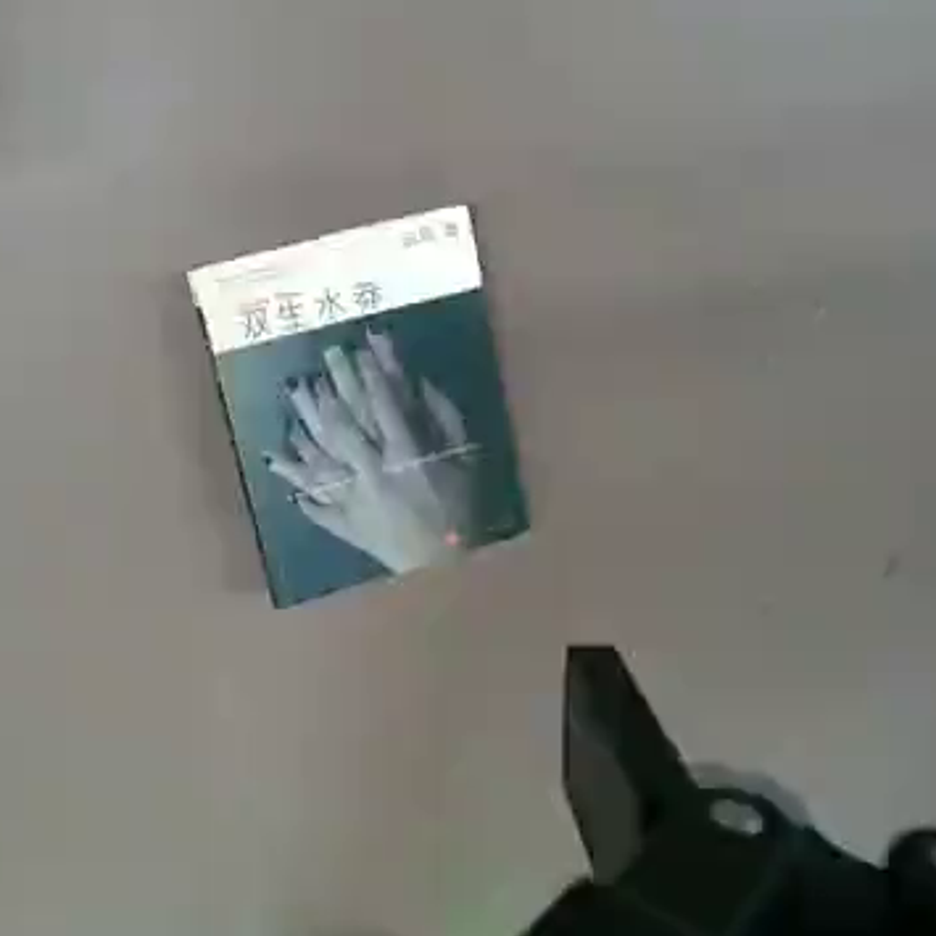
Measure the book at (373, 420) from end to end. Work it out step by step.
Physical size ≈ 20.8 cm
Opposite edges: (326, 235), (411, 567)
Apparent size = √((411 - 326)² + (567 - 235)²) = 343 px
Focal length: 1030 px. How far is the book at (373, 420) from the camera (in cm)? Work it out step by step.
Depth = focal length × physical size / apparent size = 1030 × 20.8 / 343 = 62.5 cm
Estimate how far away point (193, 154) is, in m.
0.60
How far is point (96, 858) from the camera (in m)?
0.69
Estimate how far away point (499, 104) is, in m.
0.59
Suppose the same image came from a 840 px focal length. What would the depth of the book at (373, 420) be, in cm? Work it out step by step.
Depth = focal length × physical size / apparent size = 840 × 20.8 / 343 = 50.9 cm
